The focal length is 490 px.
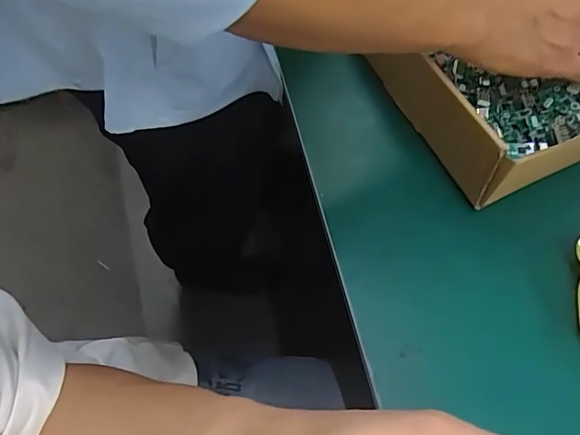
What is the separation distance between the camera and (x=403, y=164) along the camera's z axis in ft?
1.217

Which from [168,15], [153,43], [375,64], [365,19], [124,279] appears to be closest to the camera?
[168,15]

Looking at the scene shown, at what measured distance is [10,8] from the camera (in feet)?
1.033

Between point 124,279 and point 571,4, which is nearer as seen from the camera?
point 571,4

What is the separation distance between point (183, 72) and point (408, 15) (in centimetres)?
17.5

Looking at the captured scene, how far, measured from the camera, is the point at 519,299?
0.323 m

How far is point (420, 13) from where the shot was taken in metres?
0.244

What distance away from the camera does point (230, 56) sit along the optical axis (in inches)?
14.24

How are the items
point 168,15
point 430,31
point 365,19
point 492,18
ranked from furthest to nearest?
point 492,18 > point 430,31 > point 365,19 > point 168,15

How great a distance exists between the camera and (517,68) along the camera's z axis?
30.8cm

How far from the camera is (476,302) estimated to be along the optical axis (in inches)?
13.38

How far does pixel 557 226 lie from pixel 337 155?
166 mm

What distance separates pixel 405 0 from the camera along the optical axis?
0.230m

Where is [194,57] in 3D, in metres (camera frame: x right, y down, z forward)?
(-0.066, -0.111, 0.338)

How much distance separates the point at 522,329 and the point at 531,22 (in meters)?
0.194

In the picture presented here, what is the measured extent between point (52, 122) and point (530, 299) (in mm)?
1264

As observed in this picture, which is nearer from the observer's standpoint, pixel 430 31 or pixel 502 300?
pixel 430 31

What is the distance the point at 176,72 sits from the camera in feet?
1.138

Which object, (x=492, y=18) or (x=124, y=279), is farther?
(x=124, y=279)

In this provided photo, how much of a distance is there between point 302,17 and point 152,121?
0.660 ft

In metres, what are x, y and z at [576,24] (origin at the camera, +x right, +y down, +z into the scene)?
(0.178, -0.120, 0.296)

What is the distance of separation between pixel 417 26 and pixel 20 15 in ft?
0.833

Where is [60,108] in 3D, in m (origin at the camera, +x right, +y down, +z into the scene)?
(-0.582, -0.278, 1.257)
